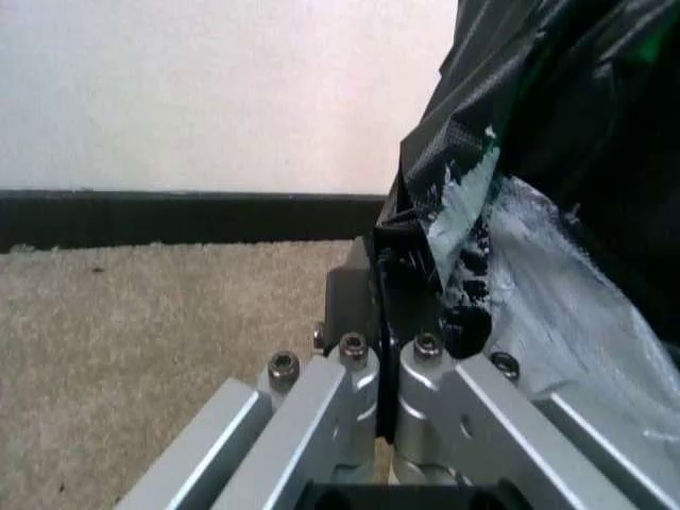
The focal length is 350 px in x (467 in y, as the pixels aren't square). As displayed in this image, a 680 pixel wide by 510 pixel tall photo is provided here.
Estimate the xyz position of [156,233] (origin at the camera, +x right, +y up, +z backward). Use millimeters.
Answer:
(-207, 21, -388)

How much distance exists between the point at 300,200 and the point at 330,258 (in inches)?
2.72

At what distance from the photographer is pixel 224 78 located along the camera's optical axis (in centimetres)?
34.5

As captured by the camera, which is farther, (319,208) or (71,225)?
(319,208)

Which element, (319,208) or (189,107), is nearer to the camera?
(189,107)

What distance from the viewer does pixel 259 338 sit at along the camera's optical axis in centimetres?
34.5

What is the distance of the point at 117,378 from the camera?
0.286 meters

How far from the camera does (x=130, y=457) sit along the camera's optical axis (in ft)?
0.824

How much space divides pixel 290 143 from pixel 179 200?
13.4 centimetres

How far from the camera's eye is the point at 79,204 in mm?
352

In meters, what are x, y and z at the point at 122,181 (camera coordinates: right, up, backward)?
(-0.229, 0.060, -0.360)

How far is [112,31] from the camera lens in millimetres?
298

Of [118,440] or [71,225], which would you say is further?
[71,225]

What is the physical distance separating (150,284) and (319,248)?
0.655ft

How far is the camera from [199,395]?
11.55 inches

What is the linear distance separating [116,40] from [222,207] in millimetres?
156

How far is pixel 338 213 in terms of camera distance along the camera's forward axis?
0.462 meters
